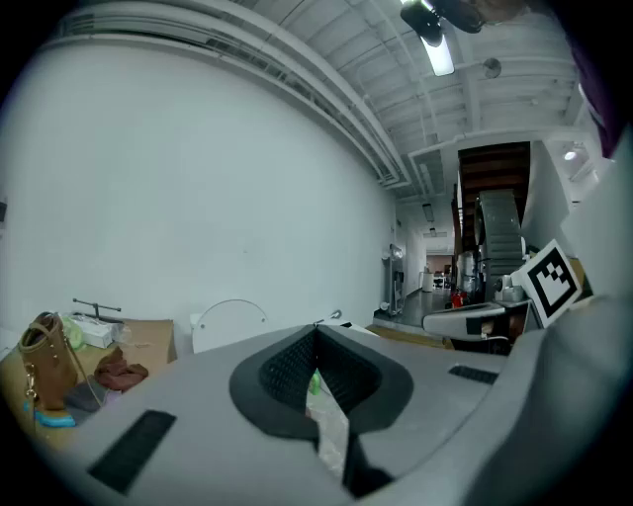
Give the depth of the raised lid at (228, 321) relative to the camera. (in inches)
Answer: 22.4 in
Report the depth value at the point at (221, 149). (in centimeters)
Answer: 72.7 cm
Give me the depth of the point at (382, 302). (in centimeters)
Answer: 215.8 cm
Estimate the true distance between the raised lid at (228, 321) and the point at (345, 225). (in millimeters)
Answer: 1374 mm
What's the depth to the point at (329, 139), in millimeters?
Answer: 1473 mm
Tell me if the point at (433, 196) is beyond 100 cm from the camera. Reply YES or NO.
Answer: YES
